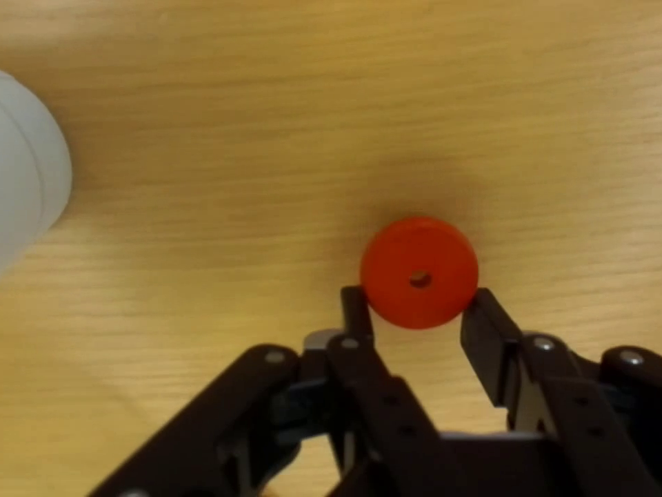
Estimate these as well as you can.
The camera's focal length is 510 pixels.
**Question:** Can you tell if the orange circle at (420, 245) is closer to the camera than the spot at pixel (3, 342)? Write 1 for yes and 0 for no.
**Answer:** 1

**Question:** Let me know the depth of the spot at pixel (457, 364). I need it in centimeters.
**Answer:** 19.4

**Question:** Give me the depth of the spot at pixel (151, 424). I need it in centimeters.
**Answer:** 20.5

